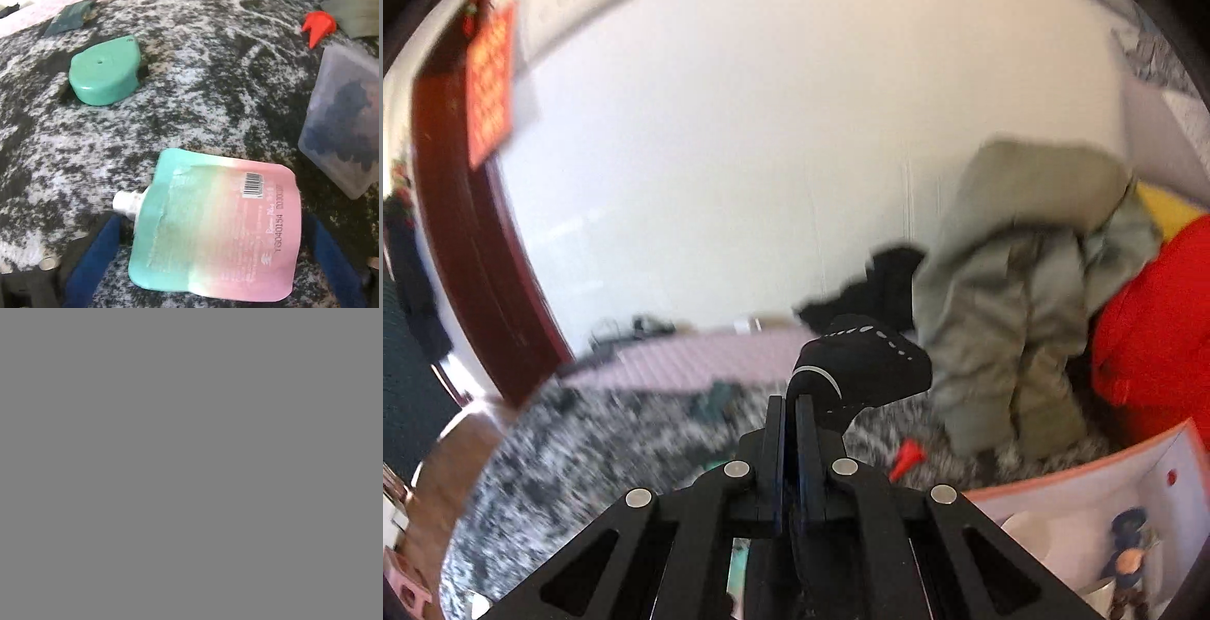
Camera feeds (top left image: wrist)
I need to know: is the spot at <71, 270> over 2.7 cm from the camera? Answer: Yes
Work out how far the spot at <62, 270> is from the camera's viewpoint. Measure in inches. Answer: 2.4 in
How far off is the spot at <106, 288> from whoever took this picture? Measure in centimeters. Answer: 9.1 cm
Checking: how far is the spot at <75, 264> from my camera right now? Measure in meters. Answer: 0.064 m
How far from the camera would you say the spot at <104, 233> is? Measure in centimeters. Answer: 8.5 cm
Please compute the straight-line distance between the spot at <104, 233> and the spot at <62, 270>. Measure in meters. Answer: 0.028 m
